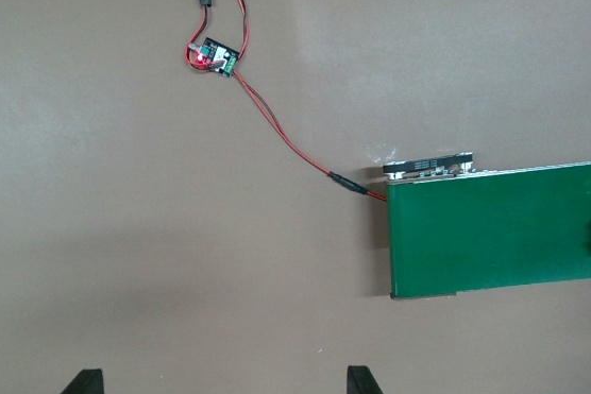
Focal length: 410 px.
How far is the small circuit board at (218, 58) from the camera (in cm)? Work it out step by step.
True size ~ 4.9 cm
Endpoints: (200, 49), (233, 65)
Apparent size = sqrt((233 - 200)**2 + (65 - 49)**2) = 37 px
Distance = focal length * true size / apparent size = 410 * 4.9 / 37 = 54.3 cm
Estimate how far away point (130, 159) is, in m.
0.58
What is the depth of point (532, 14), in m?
0.53
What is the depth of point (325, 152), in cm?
57.0
